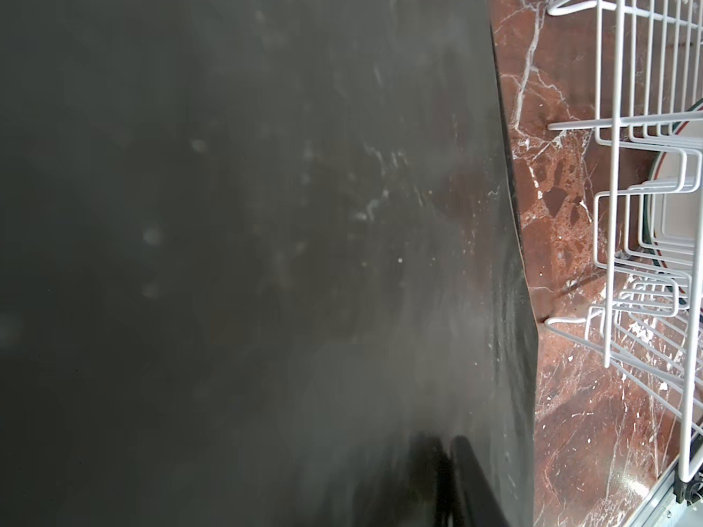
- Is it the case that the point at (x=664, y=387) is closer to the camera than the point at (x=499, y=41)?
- no
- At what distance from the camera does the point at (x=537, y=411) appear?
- Close to 0.305 m.
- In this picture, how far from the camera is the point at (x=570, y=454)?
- Around 0.345 m.
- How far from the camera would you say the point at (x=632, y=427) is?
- Around 0.403 m.
